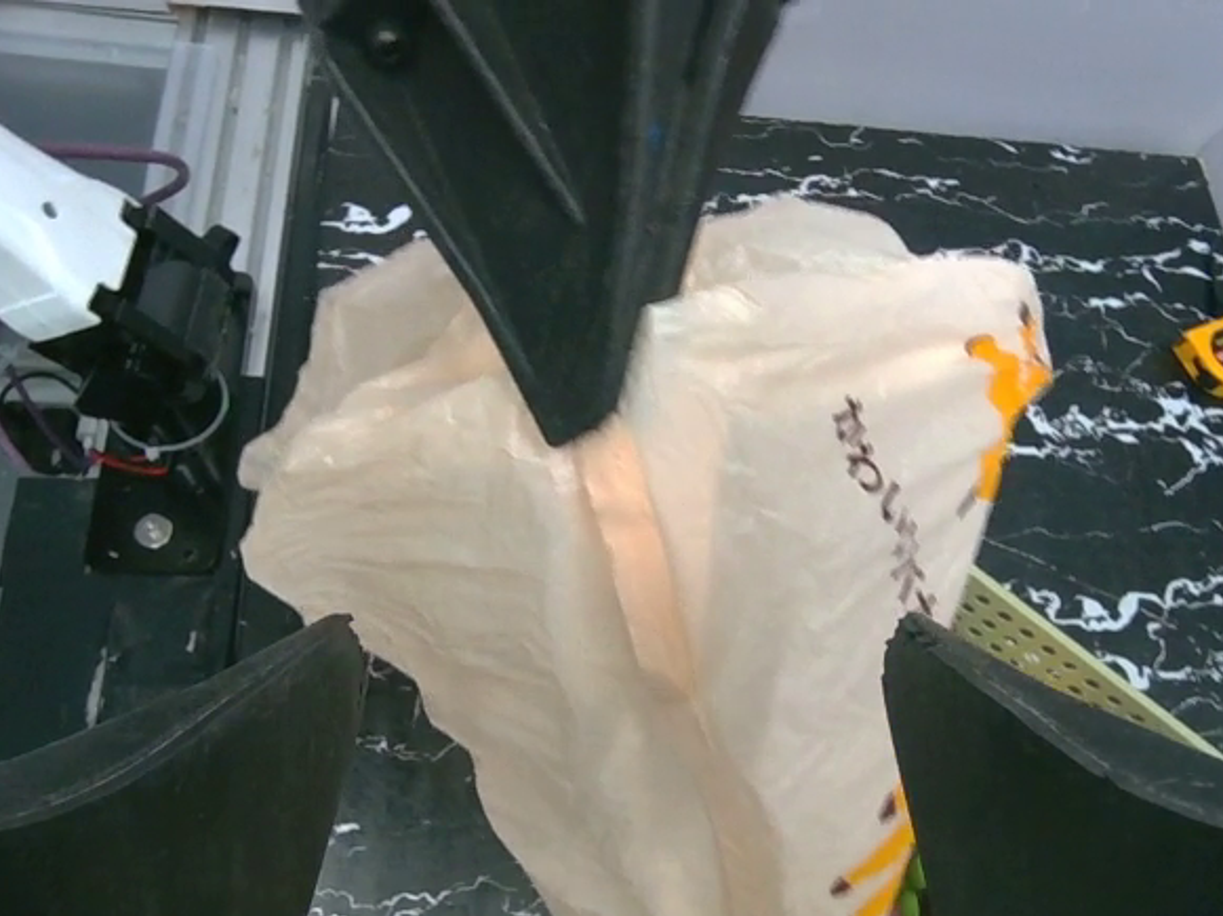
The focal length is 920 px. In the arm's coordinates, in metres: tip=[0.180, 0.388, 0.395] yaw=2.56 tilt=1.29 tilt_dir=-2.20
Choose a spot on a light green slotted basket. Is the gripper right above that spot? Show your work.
Light green slotted basket: at (1000, 622)
Spot straight below the gripper: (603, 660)
Offset right in the picture ≈ 0.267 m
Offset up in the picture ≈ 0.103 m
Picture right, in the arm's axes = (cos(yaw), sin(yaw)) = (cos(2.56), sin(2.56)) = (-0.836, 0.549)
Picture up, in the arm's axes = (-sin(yaw), cos(yaw)) = (-0.549, -0.836)
Move = offset right · picture right + offset up · picture up = 0.267 · (-0.836, 0.549) + 0.103 · (-0.549, -0.836) = (-0.280, 0.060) m
Target = tip + move = (0.180, 0.388) + (-0.280, 0.060) = (-0.100, 0.448) m
Distance to move = √((-0.280)² + 0.060²) = 0.286 m
Lined up (within 0.02 m)? 0.286 ≥ 0.02, so no
